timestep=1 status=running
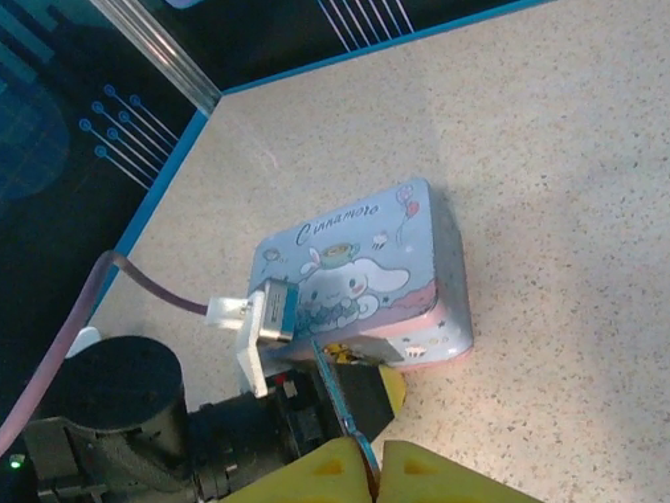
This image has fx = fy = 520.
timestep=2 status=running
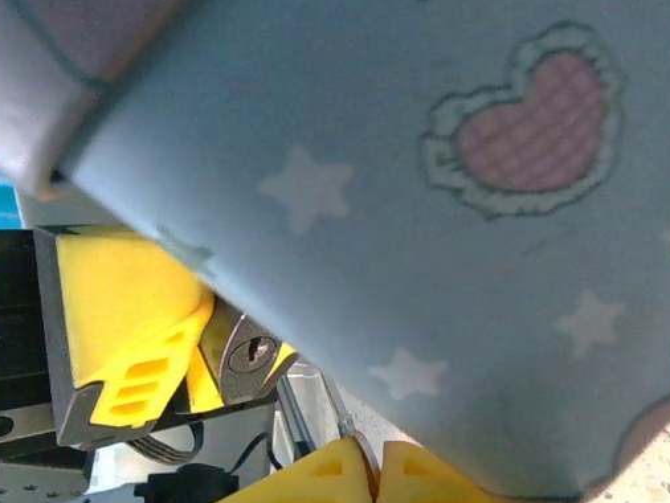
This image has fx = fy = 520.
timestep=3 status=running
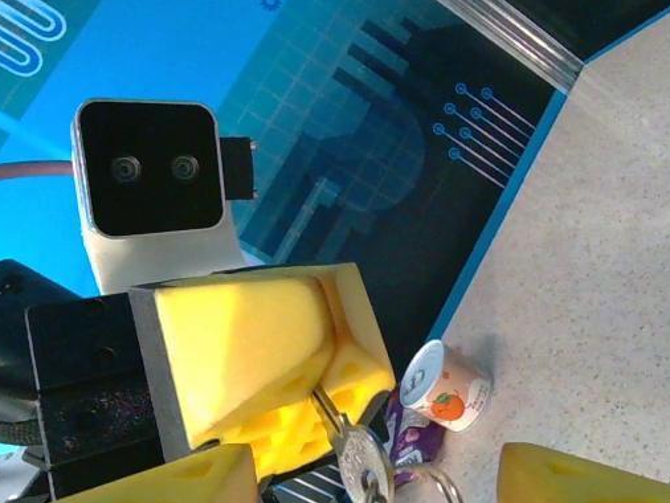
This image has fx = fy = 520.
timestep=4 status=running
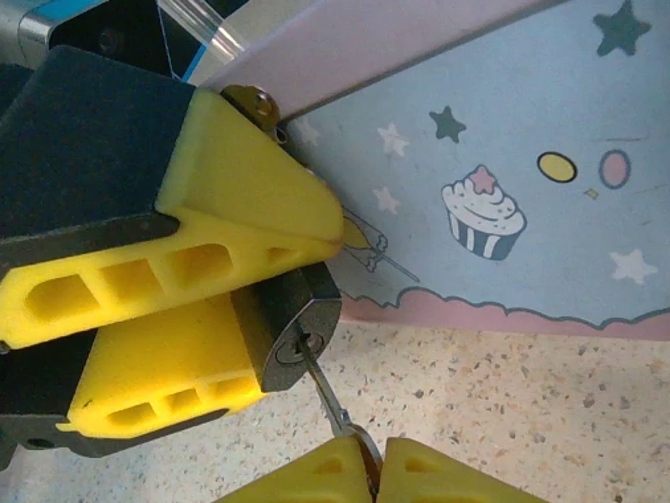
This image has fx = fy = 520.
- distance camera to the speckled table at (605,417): 139 mm.
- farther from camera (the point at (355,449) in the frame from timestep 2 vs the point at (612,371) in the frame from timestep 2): The point at (355,449) in the frame from timestep 2.
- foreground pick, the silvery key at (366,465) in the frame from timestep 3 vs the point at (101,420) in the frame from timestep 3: The silvery key at (366,465) in the frame from timestep 3.
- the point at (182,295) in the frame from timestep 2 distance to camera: 111 mm.
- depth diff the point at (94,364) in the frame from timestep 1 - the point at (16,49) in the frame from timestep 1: -498 mm.
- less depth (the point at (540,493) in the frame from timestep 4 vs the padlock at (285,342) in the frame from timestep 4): The padlock at (285,342) in the frame from timestep 4.
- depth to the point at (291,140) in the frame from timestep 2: 46 mm.
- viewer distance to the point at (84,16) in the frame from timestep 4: 146 mm.
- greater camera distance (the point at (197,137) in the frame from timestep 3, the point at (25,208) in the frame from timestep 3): The point at (25,208) in the frame from timestep 3.
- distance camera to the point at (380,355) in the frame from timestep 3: 110 mm.
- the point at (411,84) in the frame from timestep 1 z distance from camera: 630 mm.
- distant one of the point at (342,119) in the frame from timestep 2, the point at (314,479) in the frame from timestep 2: The point at (314,479) in the frame from timestep 2.
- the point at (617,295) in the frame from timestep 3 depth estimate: 404 mm.
